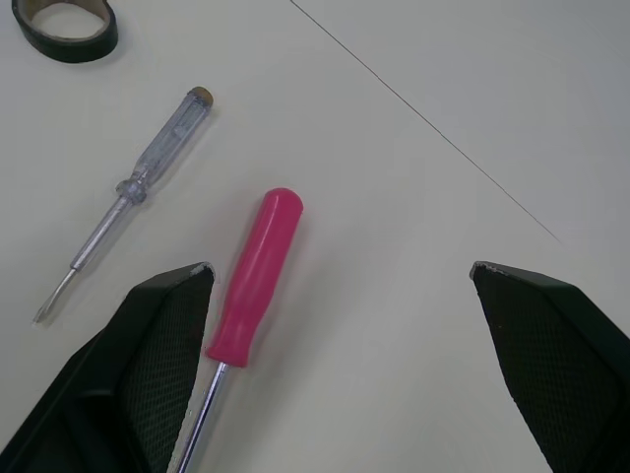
### What's the length of the vector from the spot at <183, 343> to the screwdriver located at <254, 276>?
9.8 centimeters.

### Of the spot at <279, 224> and the spot at <427, 138>, which lies nearer to the camera?
The spot at <279, 224>.

### The screwdriver located at <254, 276> — depth?
17.7 centimeters.

### Depth to the spot at <46, 71>, please.
18.5 centimeters.

### Has the spot at <183, 343> got more than 4 centimeters of space between it and the camera? Yes or no?
Yes.

